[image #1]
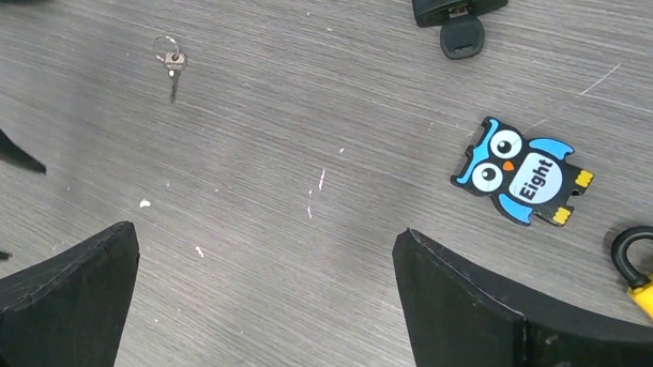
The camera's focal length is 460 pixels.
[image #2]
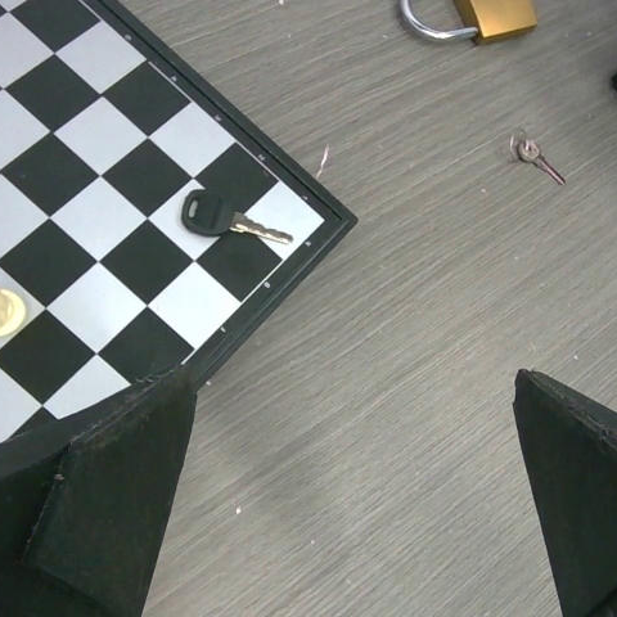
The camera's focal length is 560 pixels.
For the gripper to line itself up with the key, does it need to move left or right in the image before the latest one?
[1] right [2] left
[2]
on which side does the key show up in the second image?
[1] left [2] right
[1]
